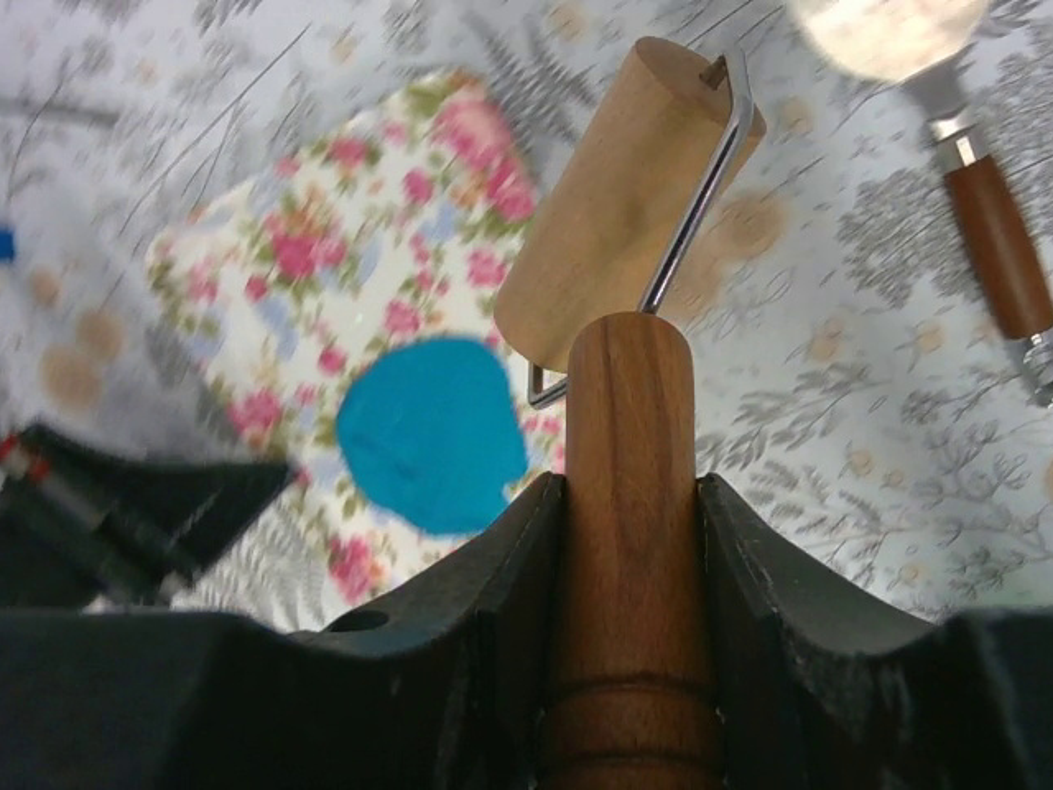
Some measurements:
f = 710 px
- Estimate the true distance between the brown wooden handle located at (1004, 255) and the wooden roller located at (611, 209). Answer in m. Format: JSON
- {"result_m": 0.192}
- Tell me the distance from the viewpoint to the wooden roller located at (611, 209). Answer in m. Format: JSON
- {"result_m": 0.182}
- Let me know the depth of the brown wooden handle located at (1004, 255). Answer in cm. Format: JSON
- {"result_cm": 29.0}
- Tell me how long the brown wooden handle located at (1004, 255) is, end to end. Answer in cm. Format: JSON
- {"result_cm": 7.5}
